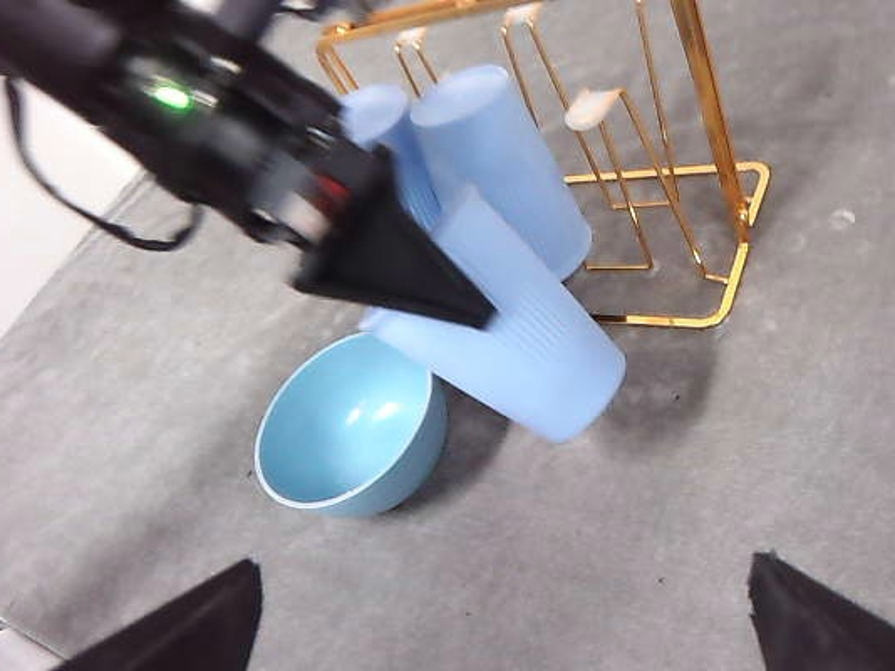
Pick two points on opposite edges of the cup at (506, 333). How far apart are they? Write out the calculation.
Real size ~ 6.1 cm
Edges: (463, 390), (552, 274)
Size in pixels = sqrt((552 - 463)**2 + (390 - 274)**2) = 146 px
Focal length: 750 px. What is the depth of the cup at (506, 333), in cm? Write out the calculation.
Distance from the camera = focal length * real size / size in pixels = 750 * 6.1 / 146 = 31.3 cm
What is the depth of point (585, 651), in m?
0.355
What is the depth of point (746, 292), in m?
0.429
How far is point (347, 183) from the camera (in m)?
0.251
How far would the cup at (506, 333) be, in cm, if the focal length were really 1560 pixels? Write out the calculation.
Distance from the camera = focal length * real size / size in pixels = 1560 * 6.1 / 146 = 65.2 cm
